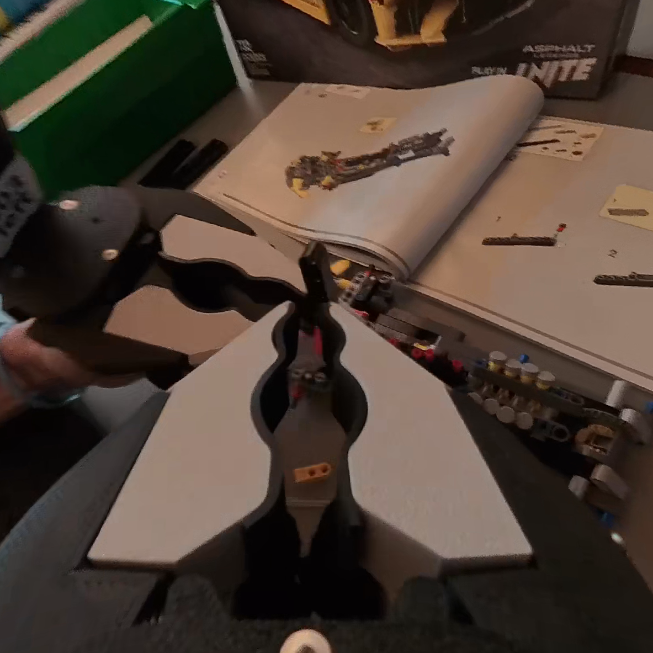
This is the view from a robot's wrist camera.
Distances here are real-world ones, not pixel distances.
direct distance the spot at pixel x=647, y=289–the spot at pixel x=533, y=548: 10.5 in
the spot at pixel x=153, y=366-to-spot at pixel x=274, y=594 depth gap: 2.5 in
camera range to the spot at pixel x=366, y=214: 13.5 in
